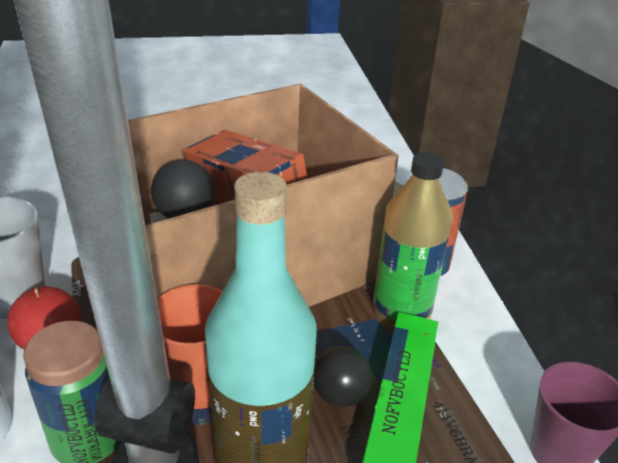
### Depth of the point at <344, 327> from the viewer, in millimetres?
704 mm.

### Depth reading at the ball @ <342, 377>, in millimetres?
584 mm.

### does the camera sit more than 900 mm from the bottle @ <413, 244>
No.

### Let me check the distance from the point at <344, 327> to the point at <225, 105>. Use millimetres.
294 mm.

### Looking at this photo, would you say the jar @ <68, 389> is nearer to the camera than the point at <311, 280>?
Yes.

### Does the point at <288, 444> fall at a range of less than 1000 mm from the camera?
Yes.

### Which of these is closer to the viewer: the point at <39, 405> or the point at <225, 105>?
The point at <39, 405>.

